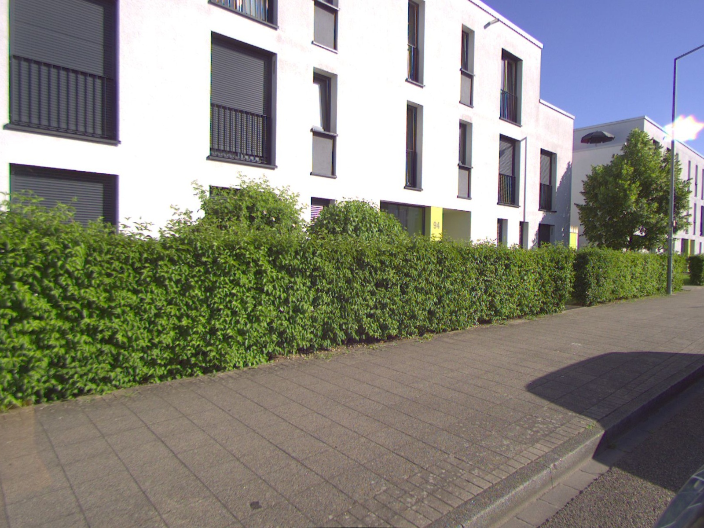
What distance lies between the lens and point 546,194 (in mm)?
17588

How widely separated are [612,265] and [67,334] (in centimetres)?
1279

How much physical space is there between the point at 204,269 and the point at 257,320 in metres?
0.85

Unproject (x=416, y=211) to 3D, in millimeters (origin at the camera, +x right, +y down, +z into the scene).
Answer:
(1959, -1541, 13258)

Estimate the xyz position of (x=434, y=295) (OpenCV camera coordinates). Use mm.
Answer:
(1338, 499, 7092)

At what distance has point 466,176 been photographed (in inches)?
541

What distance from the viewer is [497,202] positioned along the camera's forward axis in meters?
14.9

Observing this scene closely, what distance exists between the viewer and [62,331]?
12.9 feet

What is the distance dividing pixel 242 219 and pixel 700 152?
130 ft

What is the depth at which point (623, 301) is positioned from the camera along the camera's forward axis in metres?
12.0

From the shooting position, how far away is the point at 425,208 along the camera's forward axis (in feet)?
42.2

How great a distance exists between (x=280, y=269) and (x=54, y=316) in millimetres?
2288

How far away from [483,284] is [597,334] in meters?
2.01

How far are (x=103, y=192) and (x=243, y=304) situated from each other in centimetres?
418

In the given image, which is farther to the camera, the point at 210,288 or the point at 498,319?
the point at 498,319

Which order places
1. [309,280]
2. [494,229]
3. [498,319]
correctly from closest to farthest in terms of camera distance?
[309,280] → [498,319] → [494,229]

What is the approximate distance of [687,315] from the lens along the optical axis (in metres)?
9.94

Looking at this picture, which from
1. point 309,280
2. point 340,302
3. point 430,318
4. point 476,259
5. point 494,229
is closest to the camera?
point 309,280

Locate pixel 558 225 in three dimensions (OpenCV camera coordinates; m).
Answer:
(8.53, -1.54, 17.93)

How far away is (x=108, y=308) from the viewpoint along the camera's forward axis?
4139 mm

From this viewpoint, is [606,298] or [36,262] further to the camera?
[606,298]

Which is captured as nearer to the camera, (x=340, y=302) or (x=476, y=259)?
(x=340, y=302)

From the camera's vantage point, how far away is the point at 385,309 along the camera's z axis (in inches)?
259
